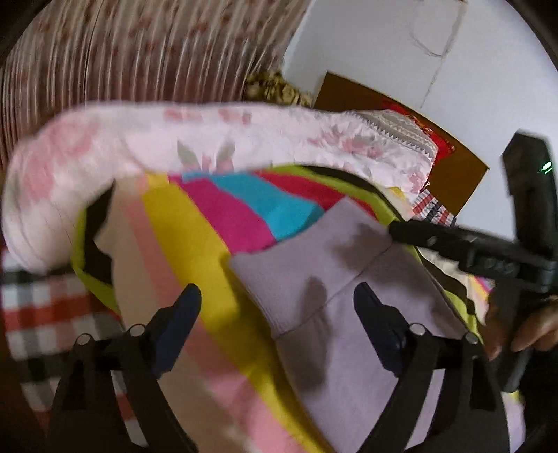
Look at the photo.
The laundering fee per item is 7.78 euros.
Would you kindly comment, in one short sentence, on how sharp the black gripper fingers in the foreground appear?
The gripper fingers appear noticeably blurred.
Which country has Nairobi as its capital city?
Nairobi is the capital city of Kenya.
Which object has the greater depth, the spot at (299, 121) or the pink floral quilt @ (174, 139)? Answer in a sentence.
The spot at (299, 121) is deeper.
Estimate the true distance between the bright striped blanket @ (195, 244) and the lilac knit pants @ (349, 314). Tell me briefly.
Just about 4.6in.
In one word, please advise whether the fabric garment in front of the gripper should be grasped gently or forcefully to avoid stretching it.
Gently
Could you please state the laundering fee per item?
7.78 euros
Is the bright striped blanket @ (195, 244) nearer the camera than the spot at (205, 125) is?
Yes
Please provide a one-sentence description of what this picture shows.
A lilac garment lies on a brightly striped cloth over a pink floral bed, with black gripper parts visible in the foreground.
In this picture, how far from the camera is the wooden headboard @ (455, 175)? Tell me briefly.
Looks like 41.9in.
